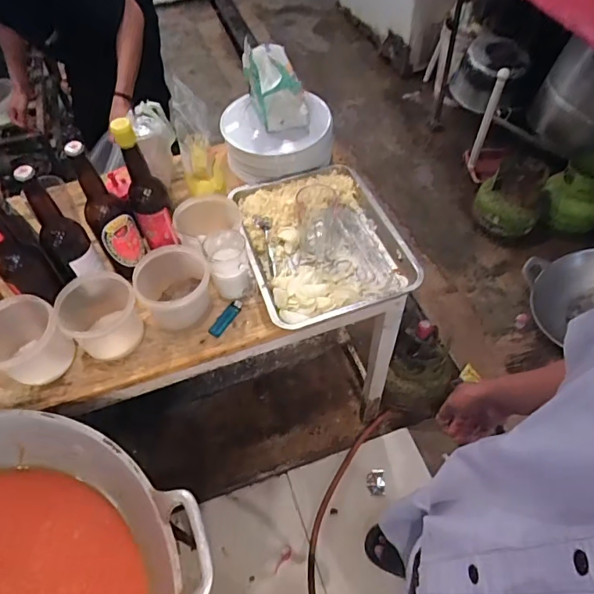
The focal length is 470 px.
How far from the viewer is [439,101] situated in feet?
6.909

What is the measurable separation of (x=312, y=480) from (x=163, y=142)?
967mm

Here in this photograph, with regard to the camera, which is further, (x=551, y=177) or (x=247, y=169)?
(x=551, y=177)

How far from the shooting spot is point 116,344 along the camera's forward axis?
79.4 centimetres

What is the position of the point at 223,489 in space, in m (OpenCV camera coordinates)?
(-0.211, 0.550, 1.352)

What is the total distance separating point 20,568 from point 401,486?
0.989 metres

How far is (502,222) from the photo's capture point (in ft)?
5.803

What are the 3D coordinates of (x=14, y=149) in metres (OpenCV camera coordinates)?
(-1.112, -0.580, 1.861)

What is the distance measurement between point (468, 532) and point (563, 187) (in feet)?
5.518

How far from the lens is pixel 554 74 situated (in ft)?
5.639

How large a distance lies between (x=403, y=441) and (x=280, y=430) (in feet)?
1.235

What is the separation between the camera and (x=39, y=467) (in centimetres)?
69.9

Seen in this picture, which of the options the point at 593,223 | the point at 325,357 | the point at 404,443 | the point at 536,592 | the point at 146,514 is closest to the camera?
the point at 536,592

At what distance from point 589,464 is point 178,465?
1270mm

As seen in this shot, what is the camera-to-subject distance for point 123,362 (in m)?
0.806

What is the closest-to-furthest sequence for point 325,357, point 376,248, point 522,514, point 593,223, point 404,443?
point 522,514
point 376,248
point 404,443
point 325,357
point 593,223

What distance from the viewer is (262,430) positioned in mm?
1475

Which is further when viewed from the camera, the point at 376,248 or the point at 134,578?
the point at 376,248

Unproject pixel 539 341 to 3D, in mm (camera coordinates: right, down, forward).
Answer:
(811, 147, 1580)

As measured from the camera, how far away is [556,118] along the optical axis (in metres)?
1.733

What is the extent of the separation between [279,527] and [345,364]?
53.1 centimetres

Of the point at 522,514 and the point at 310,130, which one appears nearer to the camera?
the point at 522,514

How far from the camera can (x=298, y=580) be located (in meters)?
1.204
